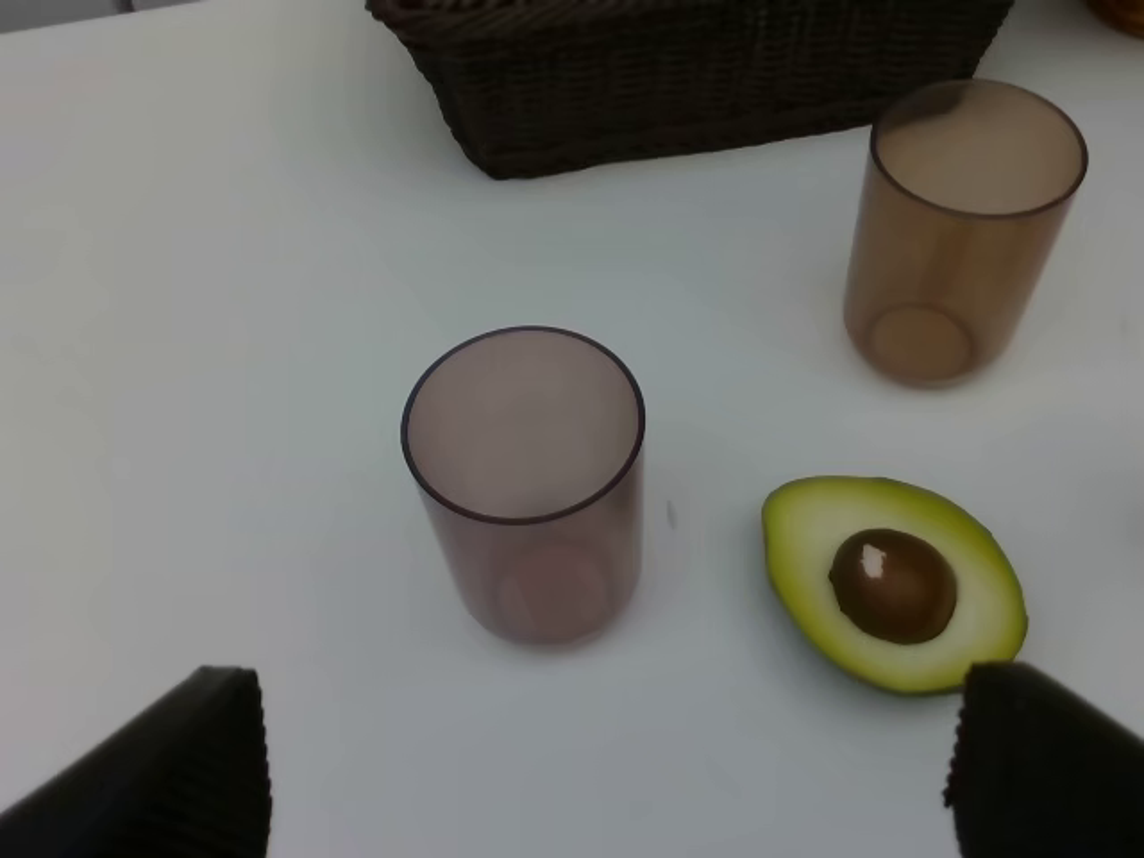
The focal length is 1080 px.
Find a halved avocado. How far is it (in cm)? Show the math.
Position in the image: (892, 583)
Edges: (774, 585), (1019, 585)
Apparent size = 1019 - 774 = 245 px
Real size ≈ 7.6 cm
Depth = focal length × real size / apparent size = 1080 × 7.6 / 245 = 33.5 cm
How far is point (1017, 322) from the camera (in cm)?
41.4
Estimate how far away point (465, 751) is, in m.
0.364
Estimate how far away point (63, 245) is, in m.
0.512
